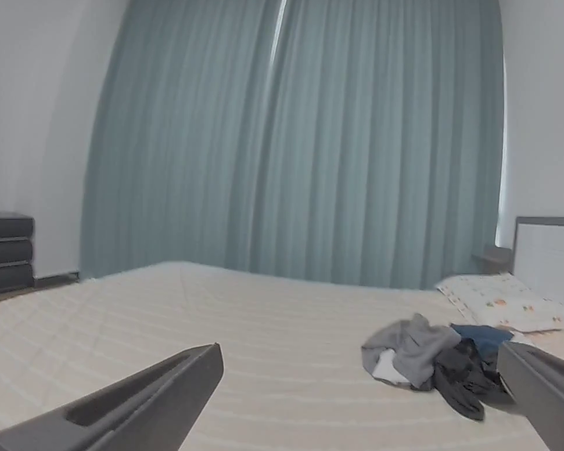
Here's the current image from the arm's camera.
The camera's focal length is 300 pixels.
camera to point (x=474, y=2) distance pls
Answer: 1.59 meters
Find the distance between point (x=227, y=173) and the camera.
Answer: 2.15 meters
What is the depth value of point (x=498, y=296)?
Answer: 1.00 meters
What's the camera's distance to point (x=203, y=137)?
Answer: 2.20 meters
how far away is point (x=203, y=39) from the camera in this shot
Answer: 2.20 meters
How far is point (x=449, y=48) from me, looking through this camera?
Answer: 1.68 meters
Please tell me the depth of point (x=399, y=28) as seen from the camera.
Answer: 1.77 meters
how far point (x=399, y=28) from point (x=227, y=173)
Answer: 1.63 meters
